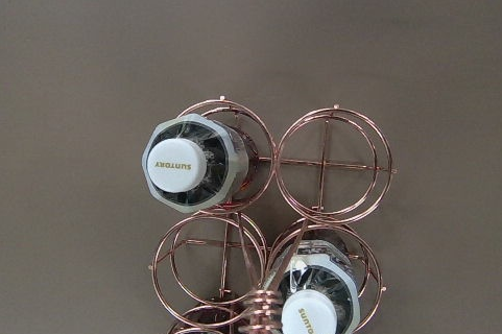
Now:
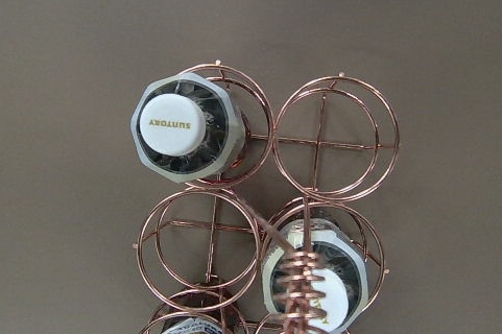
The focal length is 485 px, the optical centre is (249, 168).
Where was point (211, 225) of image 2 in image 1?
[223, 244]
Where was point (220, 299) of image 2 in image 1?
[231, 314]
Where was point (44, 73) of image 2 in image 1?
[66, 105]
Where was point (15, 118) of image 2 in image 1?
[41, 147]
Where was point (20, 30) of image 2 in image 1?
[44, 66]
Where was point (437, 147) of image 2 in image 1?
[437, 165]
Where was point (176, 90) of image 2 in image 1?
[181, 131]
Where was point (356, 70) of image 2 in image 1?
[357, 93]
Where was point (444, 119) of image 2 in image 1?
[442, 138]
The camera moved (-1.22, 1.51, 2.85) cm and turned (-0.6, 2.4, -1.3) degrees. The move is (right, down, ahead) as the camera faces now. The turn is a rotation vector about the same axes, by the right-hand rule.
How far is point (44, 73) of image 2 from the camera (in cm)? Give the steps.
Same point in image 1: (66, 105)
Lens distortion: small
Corrected for the turn = (66, 105) rotated by (0.6, -2.4, 1.3) degrees = (44, 94)
Disparity in y = 94 − 73 = 21 px
Pixels from centre = 94 − 168 = -74 px
Depth = (focal length × move down − pixels from centre × move ahead) / disparity = (485 × 1.51 − (-74) × 2.85) / 21 = (732.35 − (-210.9)) / 21 = 943.25 / 21 = 44.9 cm
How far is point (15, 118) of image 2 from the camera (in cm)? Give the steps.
Same point in image 1: (41, 147)
Lens distortion: small
Corrected for the turn = (41, 147) rotated by (0.6, -2.4, 1.3) degrees = (17, 136)
Disparity in y = 136 − 118 = 18 px
Pixels from centre = 136 − 168 = -32 px
Depth = (focal length × move down − pixels from centre × move ahead) / disparity = (485 × 1.51 − (-32) × 2.85) / 18 = (732.35 − (-91.2)) / 18 = 823.55 / 18 = 45.8 cm
